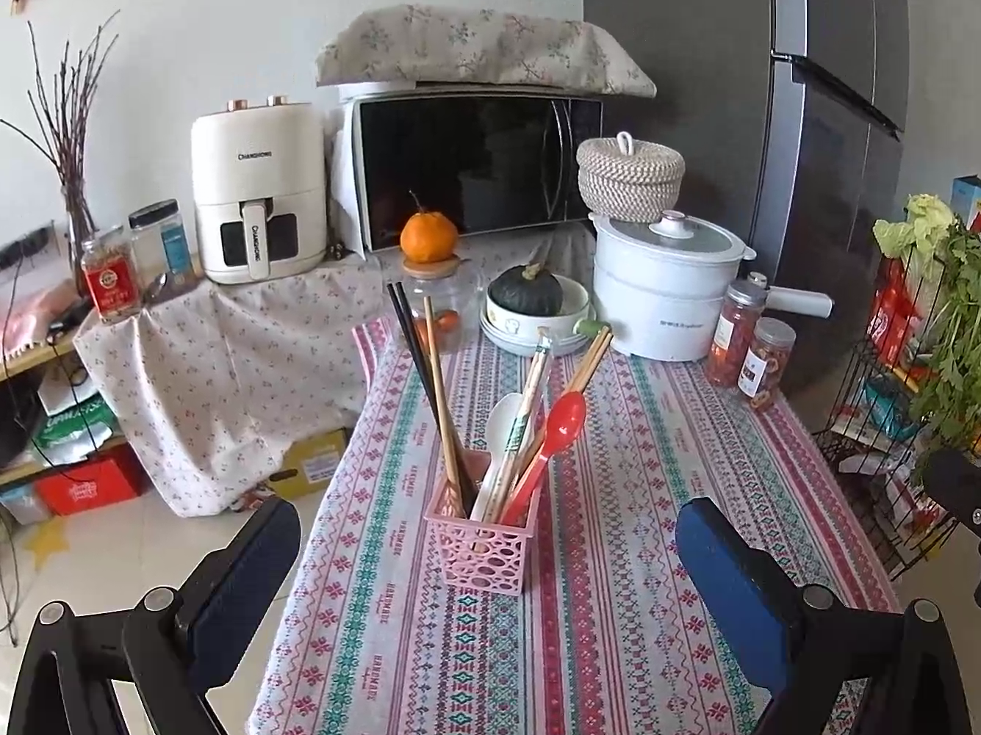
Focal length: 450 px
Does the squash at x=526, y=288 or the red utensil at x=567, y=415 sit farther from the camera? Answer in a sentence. That's the squash.
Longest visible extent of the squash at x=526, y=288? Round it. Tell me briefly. Probably 11 cm.
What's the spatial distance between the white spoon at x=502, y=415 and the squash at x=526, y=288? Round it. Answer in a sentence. The distance is about 31 cm.
